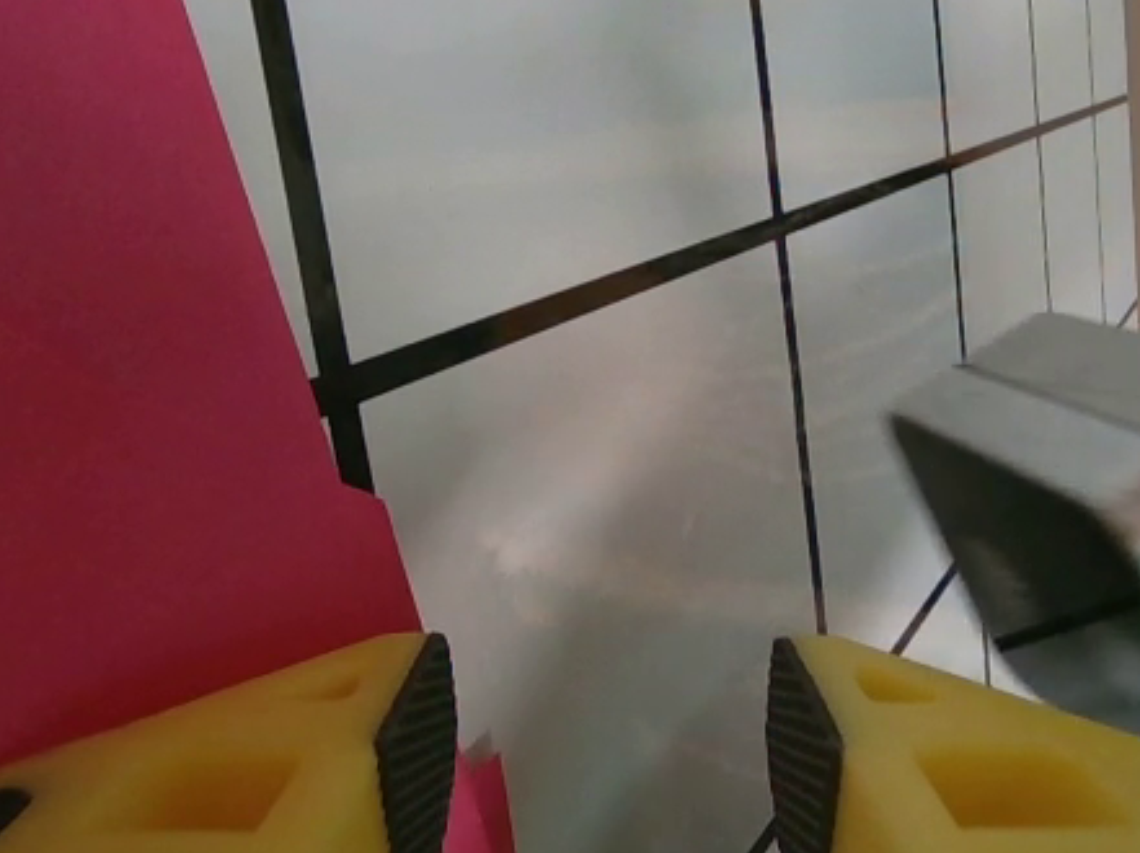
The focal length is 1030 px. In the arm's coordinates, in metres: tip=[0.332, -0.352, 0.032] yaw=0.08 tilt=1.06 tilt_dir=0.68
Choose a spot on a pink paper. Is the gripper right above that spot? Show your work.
Pink paper: pixel (32, 252)
Going straight down, the gripper lands at: (420, 640)
Error right in the image ≈ -0.042 m
Error up in the image ≈ 0.037 m
Image right, in the arm's axes = (cos(yaw), sin(yaw)) = (cos(0.08), sin(0.08)) = (0.997, 0.080)
Image up, in the arm's axes = (-sin(yaw), cos(yaw)) = (-0.080, 0.997)
Move = error right × image right + error up × image up = -0.042 × (0.997, 0.080) + 0.037 × (-0.080, 0.997) = (-0.045, 0.034) m
Target = tip + move = (0.332, -0.352) + (-0.045, 0.034) = (0.287, -0.318) m
Distance to move = √((-0.045)² + 0.034²) = 0.056 m
Lined up (within 0.02 m)? 0.056 ≥ 0.02, so no
